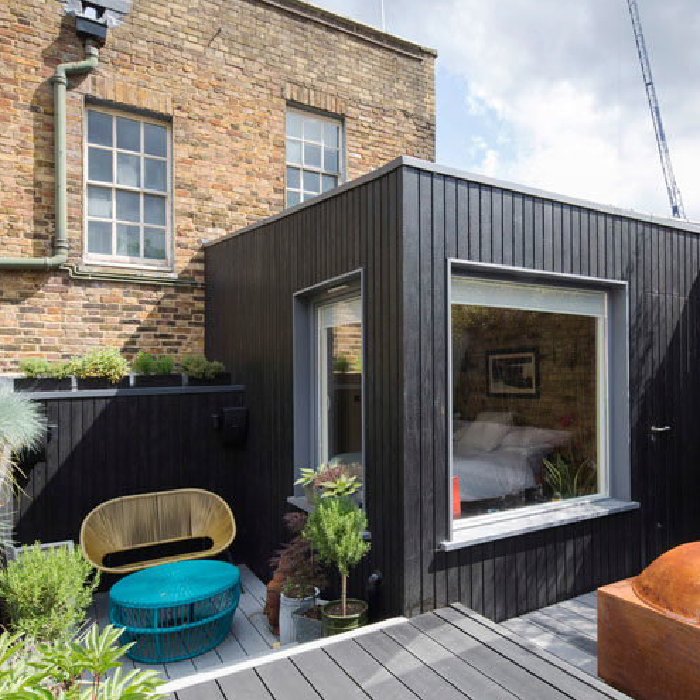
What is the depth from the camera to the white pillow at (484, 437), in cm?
377.6
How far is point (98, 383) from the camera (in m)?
4.918
